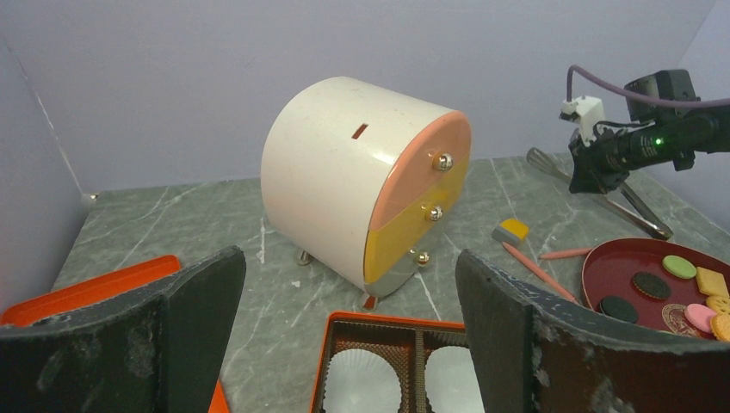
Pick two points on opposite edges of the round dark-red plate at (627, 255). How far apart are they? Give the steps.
Physical span ≈ 17.9 cm
Edges: (583, 263), (705, 298)
Apparent span = √((705 - 583)² + (298 - 263)²) = 127 px
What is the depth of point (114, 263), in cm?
53.6
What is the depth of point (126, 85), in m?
0.575
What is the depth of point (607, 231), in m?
0.658
